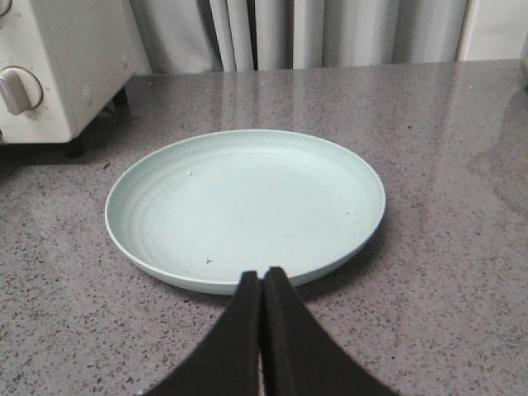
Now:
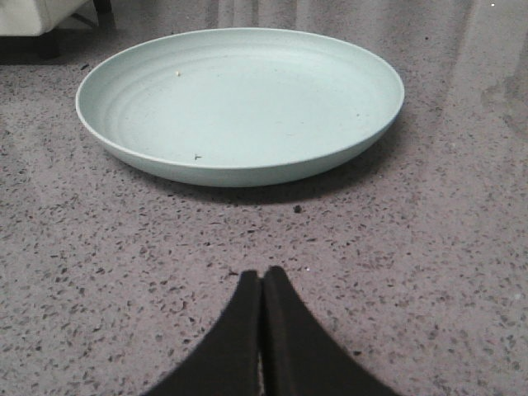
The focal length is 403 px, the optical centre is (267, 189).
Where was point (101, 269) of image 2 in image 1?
[130, 378]
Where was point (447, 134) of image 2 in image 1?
[427, 231]
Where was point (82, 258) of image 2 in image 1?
[113, 368]
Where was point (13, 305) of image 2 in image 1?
out of view
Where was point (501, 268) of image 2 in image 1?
[471, 370]
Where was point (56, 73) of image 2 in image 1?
[81, 173]
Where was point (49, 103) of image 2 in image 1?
[77, 206]
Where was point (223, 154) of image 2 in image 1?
[232, 257]
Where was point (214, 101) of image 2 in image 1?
[222, 201]
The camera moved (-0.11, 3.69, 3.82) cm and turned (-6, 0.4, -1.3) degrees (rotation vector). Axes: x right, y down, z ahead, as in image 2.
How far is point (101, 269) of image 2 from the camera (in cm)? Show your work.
In image 1: (130, 378)
Lens distortion: small
Corrected for the turn = (130, 378) rotated by (6, -0.4, 1.3) degrees = (129, 326)
Parallax in y = 326 - 269 = 57 px
Pixels from centre = 326 - 189 = 137 px
Depth = (focal length * move down - pixels from centre * move ahead) / parallax = (403 * 3.69 - 137 * 3.82) / 57 = (1487.07 - 523.34) / 57 = 963.73 / 57 = 16.9 cm
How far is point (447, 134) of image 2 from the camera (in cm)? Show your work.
In image 1: (427, 231)
Lens distortion: small
Corrected for the turn = (427, 231) rotated by (6, -0.4, 1.3) degrees = (422, 192)
Parallax in y = 192 - 134 = 58 px
Pixels from centre = 192 - 189 = 3 px
Depth = (focal length * move down - pixels from centre * move ahead) / parallax = (403 * 3.69 - 3 * 3.82) / 58 = (1487.07 - 11.46) / 58 = 1475.61 / 58 = 25.4 cm
